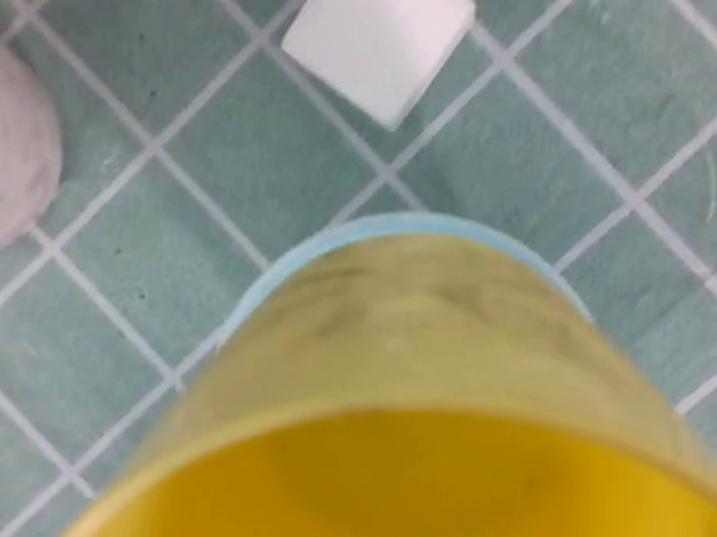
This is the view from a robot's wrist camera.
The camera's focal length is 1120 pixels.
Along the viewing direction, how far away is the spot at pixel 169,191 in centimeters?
33.3 centimeters
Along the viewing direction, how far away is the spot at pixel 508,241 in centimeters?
32.4 centimeters
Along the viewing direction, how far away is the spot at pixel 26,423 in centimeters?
33.9 centimeters
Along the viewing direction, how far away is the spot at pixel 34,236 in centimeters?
33.6 centimeters
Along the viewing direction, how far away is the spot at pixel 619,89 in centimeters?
32.6 centimeters
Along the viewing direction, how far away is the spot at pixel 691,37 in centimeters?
32.5 centimeters
